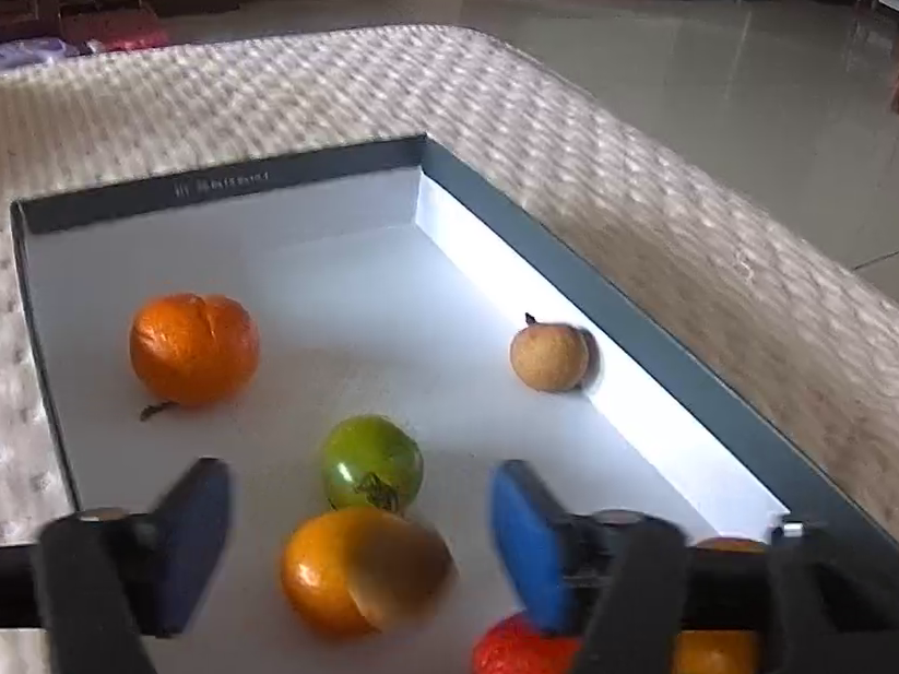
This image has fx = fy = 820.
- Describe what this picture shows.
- A gripper reaches over a shallow pale box with dark edges that holds assorted round fruits and rests on a textured, padded surface.
- What's the object @ [547, 356]'s width? Answer in a sentence.
- Edge to edge, the object @ [547, 356] spans 0.030 metres.
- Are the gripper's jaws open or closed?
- The gripper's jaws are open, with a gap between them.
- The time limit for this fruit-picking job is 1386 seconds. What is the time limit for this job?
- The time limit is 1386 seconds.
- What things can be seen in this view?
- There are several orange fruits, a green tomato-like fruit, a small round tan fruit, a partly hidden red item, a shallow box, a textured pale cover, a shiny floor and the gripper's jaws.
